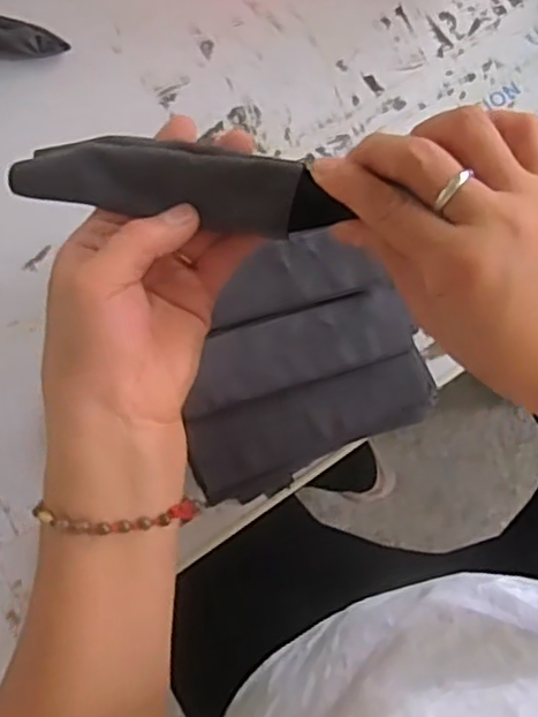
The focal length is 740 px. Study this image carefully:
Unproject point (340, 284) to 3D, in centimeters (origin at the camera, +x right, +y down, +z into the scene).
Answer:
(4.7, -4.9, 46.9)

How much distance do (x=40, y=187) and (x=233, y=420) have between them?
6.96 inches

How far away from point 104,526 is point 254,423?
0.147 metres

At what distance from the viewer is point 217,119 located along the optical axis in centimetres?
56.6

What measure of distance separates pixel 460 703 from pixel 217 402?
22.4 cm

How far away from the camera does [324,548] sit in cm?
66.7

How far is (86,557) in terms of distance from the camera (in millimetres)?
332

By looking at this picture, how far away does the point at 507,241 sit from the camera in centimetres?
26.9

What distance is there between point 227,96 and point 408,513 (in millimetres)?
873

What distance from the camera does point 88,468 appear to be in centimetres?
33.1

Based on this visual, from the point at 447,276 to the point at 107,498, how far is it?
17.4 cm

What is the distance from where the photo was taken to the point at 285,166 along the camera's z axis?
12.77 inches

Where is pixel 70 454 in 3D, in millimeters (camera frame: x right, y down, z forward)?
(-84, 40, 333)

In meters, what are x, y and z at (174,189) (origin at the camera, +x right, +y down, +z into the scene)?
(-0.043, -0.080, 0.348)

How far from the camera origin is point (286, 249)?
0.472 metres

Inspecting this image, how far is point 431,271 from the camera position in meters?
0.283

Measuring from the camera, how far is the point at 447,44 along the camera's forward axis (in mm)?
560

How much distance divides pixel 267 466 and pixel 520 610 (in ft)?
0.552
